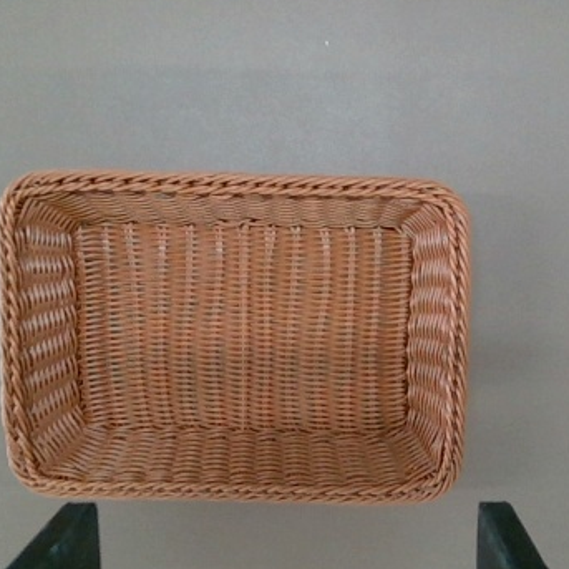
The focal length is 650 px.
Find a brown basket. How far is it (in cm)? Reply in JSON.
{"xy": [219, 337], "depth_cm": 52.6}
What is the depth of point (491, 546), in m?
0.133
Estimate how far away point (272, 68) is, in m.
0.510
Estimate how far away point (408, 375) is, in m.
0.530
